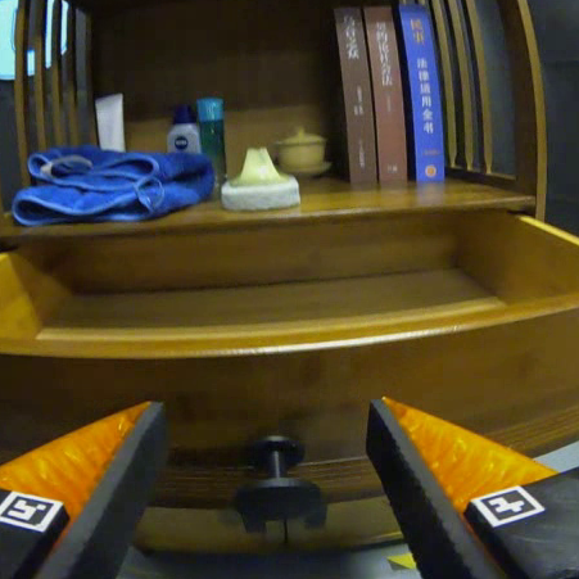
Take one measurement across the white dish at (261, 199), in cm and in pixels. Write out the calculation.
Actual size ≈ 7.2 cm
Opposite edges: (220, 199), (297, 191)
Apparent size = √((297 - 220)² + (199 - 191)²) = 77 px
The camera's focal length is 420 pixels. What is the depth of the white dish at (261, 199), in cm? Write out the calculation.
Depth = focal length · actual size / apparent size = 420 · 7.2 / 77 = 39.3 cm
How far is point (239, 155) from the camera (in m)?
0.670
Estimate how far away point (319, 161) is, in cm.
58.9
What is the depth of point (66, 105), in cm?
52.5
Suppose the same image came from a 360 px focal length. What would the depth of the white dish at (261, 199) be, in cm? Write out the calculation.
Depth = focal length · actual size / apparent size = 360 · 7.2 / 77 = 33.7 cm
